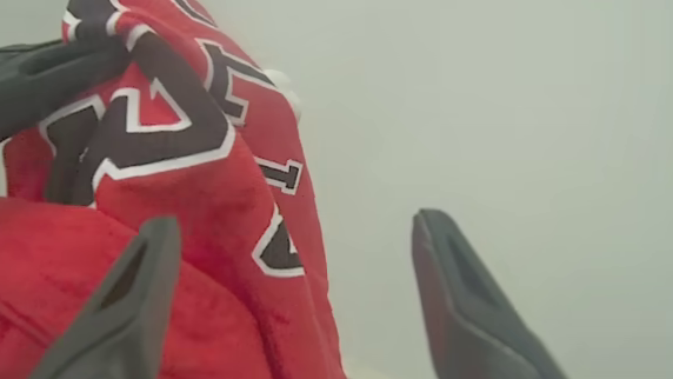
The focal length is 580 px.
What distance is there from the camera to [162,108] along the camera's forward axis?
0.490 feet

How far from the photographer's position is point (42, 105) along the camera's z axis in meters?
0.147

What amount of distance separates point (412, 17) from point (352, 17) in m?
0.074

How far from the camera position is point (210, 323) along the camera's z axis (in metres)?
0.143

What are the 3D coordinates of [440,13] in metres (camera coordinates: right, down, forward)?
(0.103, -0.180, 0.594)

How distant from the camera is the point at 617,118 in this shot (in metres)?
0.540

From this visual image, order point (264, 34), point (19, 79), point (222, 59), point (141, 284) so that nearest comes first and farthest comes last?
point (141, 284), point (19, 79), point (222, 59), point (264, 34)

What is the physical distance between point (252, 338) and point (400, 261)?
0.585 meters

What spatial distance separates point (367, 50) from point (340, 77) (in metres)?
0.050

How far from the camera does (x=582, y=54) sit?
21.14 inches

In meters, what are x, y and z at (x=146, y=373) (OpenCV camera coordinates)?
(-0.028, 0.027, 0.083)

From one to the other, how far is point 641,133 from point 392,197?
27.2 centimetres

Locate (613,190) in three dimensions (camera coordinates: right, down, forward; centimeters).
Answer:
(25.6, 0.0, 56.2)

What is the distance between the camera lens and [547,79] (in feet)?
1.840

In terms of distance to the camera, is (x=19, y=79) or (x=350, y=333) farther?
(x=350, y=333)

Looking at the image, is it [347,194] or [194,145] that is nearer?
[194,145]

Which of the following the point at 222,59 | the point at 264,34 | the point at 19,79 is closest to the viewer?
the point at 19,79

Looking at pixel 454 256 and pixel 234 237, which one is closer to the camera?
pixel 454 256

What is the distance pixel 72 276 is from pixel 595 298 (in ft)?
1.908

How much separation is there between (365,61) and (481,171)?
17.8 cm

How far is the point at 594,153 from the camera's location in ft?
1.839

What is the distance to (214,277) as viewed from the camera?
151 millimetres

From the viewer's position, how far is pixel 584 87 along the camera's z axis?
54.5 cm
